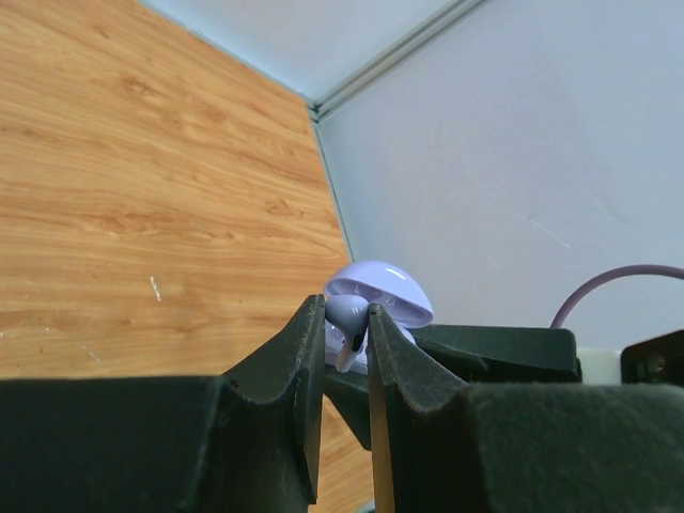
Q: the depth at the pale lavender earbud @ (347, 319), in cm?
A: 14.2 centimeters.
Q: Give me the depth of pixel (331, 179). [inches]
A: 35.2 inches.
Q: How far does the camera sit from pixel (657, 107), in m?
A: 0.585 meters.
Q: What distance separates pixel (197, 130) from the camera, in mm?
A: 558 millimeters.
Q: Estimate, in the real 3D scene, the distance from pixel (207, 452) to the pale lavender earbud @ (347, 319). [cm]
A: 10.6 centimeters.
